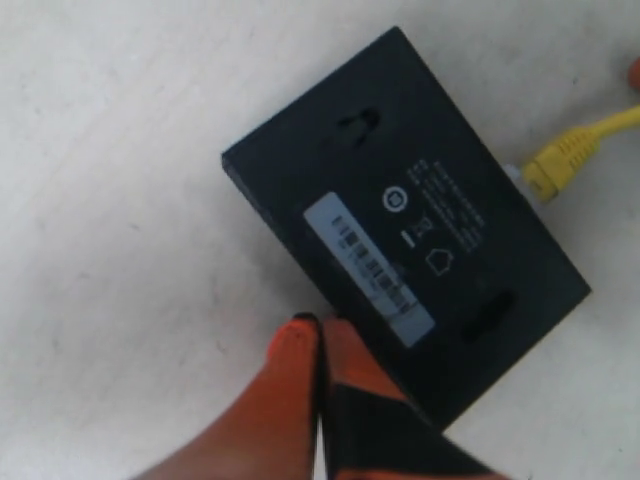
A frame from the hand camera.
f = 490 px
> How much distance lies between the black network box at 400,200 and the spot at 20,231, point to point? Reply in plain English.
The vector from the black network box at 400,200 to the spot at 20,231 has a length of 3.4 inches.
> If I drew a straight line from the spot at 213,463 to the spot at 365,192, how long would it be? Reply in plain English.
The estimated distance from the spot at 365,192 to the spot at 213,463 is 2.5 inches.
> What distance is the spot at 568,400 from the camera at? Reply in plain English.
The spot at 568,400 has a depth from the camera of 5.7 inches.
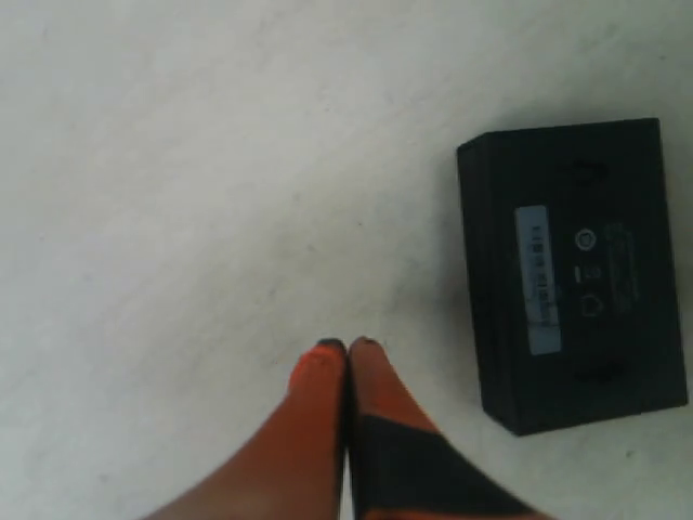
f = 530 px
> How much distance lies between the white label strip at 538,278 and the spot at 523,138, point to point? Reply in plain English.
The vector from the white label strip at 538,278 to the spot at 523,138 has a length of 1.5 inches.
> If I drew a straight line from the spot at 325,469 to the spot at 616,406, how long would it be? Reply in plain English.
The estimated distance from the spot at 616,406 to the spot at 325,469 is 4.2 inches.
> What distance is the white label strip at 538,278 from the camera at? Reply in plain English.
The white label strip at 538,278 has a depth from the camera of 5.6 inches.
